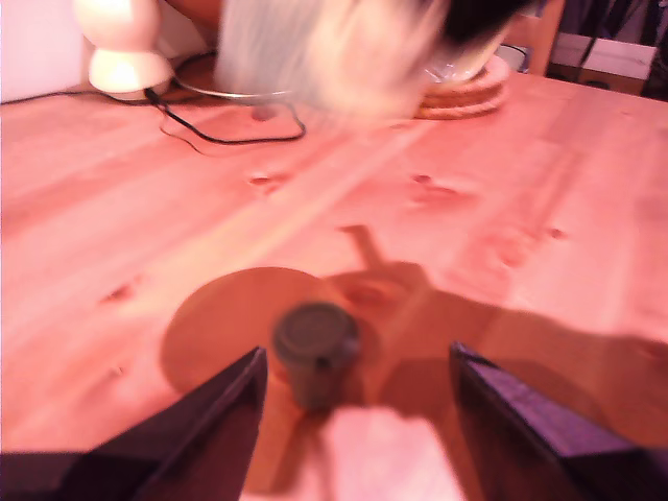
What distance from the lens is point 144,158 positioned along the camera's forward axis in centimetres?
39.7

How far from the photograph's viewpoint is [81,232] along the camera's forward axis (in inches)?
12.23

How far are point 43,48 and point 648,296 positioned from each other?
589mm

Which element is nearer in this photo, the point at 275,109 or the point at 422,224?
the point at 422,224

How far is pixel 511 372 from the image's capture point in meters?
0.231

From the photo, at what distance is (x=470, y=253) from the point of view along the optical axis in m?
0.307

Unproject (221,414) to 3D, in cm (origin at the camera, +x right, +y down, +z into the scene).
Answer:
(-2.5, 3.2, 9.7)

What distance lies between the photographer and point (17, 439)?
0.637 ft

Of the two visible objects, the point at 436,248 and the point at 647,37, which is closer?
the point at 436,248

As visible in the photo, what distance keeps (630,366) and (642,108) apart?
42.5cm

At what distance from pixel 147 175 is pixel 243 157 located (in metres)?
0.078

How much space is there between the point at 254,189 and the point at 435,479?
248 mm

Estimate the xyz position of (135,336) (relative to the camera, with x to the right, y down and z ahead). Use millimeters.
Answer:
(-107, 39, 241)

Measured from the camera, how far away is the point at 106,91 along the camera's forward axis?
0.490 meters

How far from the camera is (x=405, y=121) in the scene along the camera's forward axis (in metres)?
0.479

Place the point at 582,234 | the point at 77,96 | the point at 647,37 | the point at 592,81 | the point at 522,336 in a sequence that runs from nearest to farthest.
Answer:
the point at 522,336, the point at 582,234, the point at 77,96, the point at 592,81, the point at 647,37

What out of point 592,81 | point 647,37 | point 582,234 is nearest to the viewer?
point 582,234

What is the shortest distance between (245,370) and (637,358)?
21.5cm

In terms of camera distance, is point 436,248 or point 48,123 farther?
point 48,123

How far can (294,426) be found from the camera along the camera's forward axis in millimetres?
204

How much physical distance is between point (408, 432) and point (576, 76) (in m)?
1.801

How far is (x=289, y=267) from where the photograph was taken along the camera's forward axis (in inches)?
11.37

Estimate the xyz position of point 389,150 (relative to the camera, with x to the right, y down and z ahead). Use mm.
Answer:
(40, -99, 426)
